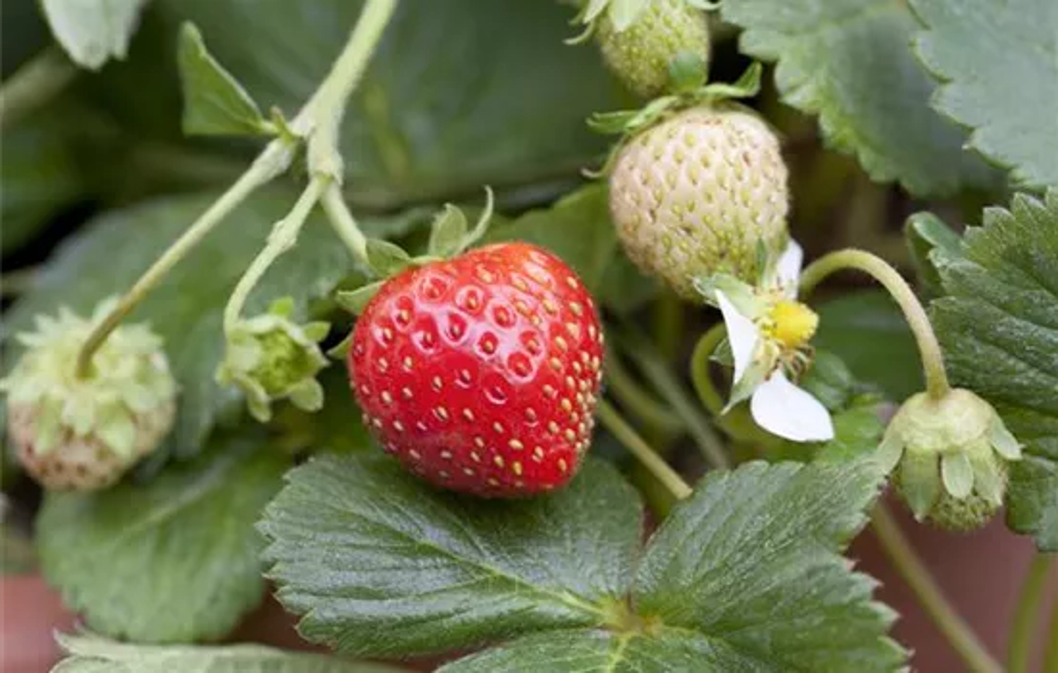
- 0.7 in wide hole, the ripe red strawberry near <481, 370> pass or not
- nope
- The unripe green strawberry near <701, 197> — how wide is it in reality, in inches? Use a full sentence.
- The real-world width of the unripe green strawberry near <701, 197> is close to 0.9 in.
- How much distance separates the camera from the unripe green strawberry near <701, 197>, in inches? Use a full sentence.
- The distance from the camera to the unripe green strawberry near <701, 197> comes out to 11.9 in.
